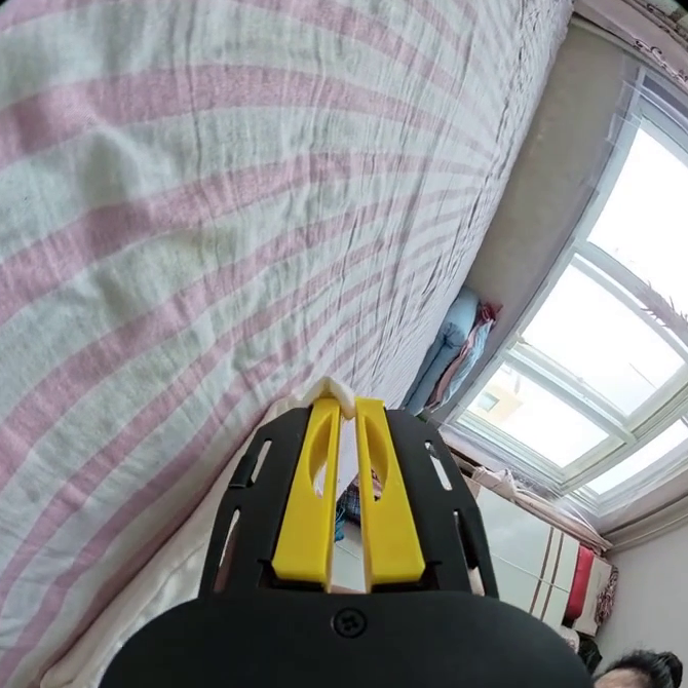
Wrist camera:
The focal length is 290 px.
### How far is point (304, 544) from me, looking through this camera (inches)? Roughly is fine. Just the number.
2

### What distance separates point (251, 562) from the camera (inches)? Roughly is fine. Just the number.
2

### If you measured straight from point (358, 235) to point (304, 544) with a ruler, what would you get (inches)? Roughly is fine. Just the number.
7

### Looking at this photo, is point (173, 403) farther from the camera than point (471, 347)? Answer yes or no.
No.

### Along the optical axis, what's the offset from point (220, 342) to point (358, 235) (inches)? Roughly is fine. Just the number.
3

### Estimate how far point (251, 562) lies from point (172, 186) in the physical scene. [inches] Roughly is fine. Just the number.
4

### So how far away from us is point (172, 186) in this picture (inches)? Roughly is fine. Just the number.
3

